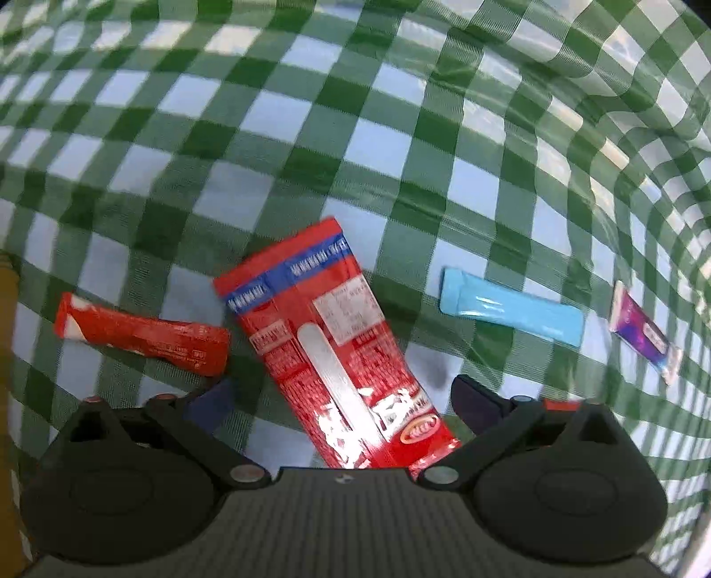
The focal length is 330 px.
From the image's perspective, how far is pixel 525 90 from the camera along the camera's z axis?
6.99 inches

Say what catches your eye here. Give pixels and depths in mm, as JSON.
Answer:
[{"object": "long red pack", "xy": [329, 351], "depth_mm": 146}]

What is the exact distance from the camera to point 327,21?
0.546 feet

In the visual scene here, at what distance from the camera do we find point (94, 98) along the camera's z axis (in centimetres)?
14.8

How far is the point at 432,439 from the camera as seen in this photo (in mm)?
152

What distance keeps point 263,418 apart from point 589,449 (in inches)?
5.29

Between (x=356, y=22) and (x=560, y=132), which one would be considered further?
(x=560, y=132)

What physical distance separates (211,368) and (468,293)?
134 mm

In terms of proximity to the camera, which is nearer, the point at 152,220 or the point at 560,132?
the point at 152,220

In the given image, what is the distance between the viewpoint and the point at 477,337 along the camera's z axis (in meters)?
0.17

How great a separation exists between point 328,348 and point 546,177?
0.19m

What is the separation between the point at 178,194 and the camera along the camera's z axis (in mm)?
151

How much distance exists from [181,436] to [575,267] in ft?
0.76

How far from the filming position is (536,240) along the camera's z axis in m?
0.18

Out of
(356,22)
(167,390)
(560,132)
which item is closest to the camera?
(167,390)

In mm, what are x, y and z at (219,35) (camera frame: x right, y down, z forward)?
(-89, -184, 165)

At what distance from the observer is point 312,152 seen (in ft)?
0.54

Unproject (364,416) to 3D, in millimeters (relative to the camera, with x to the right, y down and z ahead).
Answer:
(8, 55, 146)
